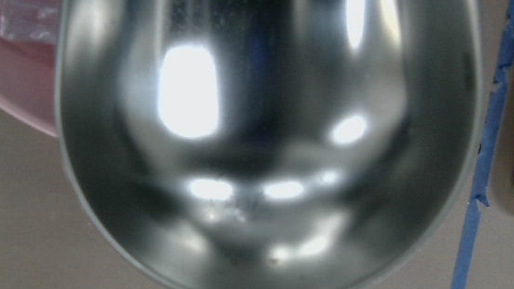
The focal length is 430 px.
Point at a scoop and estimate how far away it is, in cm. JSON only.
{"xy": [268, 140], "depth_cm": 11.1}
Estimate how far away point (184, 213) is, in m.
0.111
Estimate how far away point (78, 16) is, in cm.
11.1
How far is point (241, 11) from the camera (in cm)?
11.2
